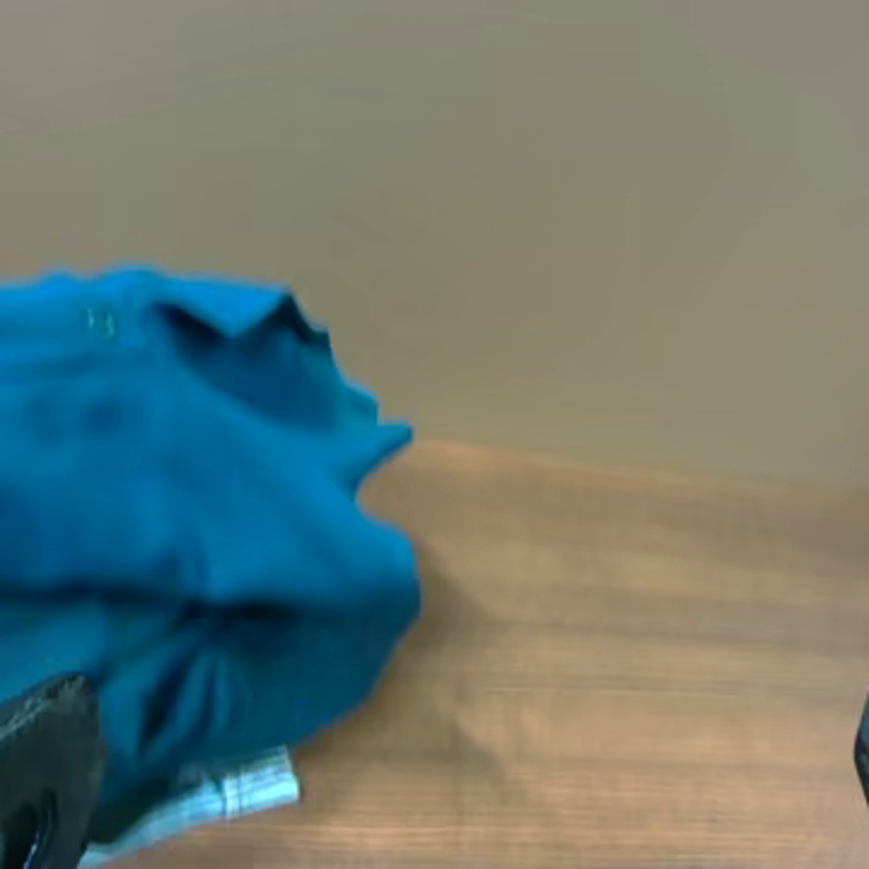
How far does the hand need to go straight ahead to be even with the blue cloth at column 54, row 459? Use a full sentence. The blue cloth at column 54, row 459 lies ahead of the gripper tips, along the gripper axis, by 0.187 m.
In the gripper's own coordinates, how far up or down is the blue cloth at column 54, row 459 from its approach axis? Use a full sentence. In the gripper's own frame, the vertical correction needed to align with the blue cloth at column 54, row 459 is 0.064 m down.
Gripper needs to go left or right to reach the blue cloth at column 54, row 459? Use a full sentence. Aligning the TCP with the blue cloth at column 54, row 459 requires a shift to the left.
